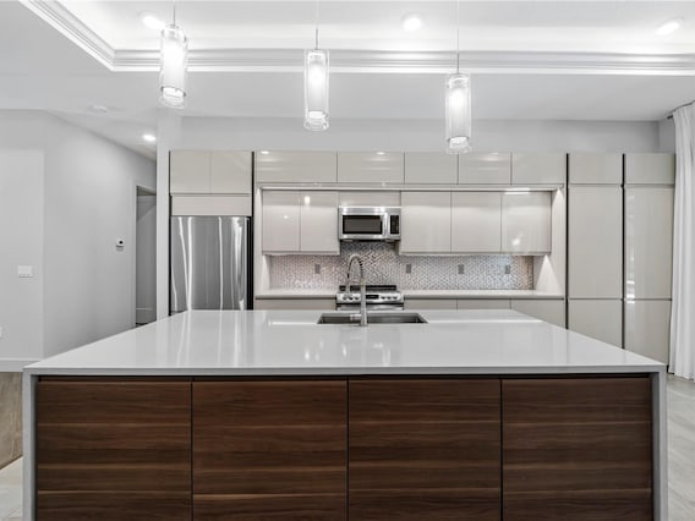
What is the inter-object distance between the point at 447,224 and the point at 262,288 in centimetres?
205

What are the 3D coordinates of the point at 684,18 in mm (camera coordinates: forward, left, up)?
(3180, -2472, 1772)

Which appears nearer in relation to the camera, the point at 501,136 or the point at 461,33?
the point at 461,33

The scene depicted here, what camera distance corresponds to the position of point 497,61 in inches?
138

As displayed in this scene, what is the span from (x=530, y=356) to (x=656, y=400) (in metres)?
0.45

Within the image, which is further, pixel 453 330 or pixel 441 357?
pixel 453 330

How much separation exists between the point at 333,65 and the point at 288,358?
267cm

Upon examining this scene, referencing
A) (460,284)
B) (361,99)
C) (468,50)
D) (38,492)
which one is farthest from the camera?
(460,284)

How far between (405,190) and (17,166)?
4096 millimetres

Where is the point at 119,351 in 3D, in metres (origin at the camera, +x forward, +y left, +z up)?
(1.83, 0.92, -0.37)

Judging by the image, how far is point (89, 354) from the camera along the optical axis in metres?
1.79

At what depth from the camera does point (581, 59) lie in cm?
349

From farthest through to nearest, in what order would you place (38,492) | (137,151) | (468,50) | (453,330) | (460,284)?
(137,151) > (460,284) > (468,50) > (453,330) > (38,492)

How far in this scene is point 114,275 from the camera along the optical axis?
20.2ft

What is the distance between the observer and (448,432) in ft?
5.31

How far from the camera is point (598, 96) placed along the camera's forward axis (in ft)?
13.2

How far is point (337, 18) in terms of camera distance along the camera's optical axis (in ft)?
10.9

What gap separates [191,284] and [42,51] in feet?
7.24

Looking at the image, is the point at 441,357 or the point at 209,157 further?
the point at 209,157

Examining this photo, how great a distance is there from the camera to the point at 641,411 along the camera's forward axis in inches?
63.0

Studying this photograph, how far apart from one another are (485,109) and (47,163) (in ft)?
15.2

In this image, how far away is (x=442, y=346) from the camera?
1896 millimetres

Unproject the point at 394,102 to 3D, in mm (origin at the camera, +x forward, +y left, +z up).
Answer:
(4265, -457, 1526)
